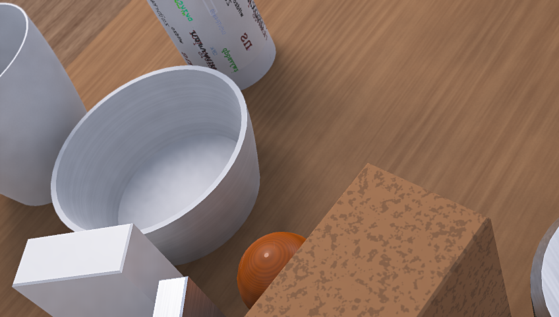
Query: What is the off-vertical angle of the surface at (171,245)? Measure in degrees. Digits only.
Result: 14
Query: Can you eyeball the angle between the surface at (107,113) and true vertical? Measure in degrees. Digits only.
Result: 10
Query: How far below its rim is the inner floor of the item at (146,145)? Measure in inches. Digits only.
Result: 1.7
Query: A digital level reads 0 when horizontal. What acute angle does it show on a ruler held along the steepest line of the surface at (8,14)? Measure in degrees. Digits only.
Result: 89
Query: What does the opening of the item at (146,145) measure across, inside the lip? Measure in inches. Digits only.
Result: 4.1
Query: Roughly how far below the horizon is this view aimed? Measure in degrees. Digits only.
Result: 47
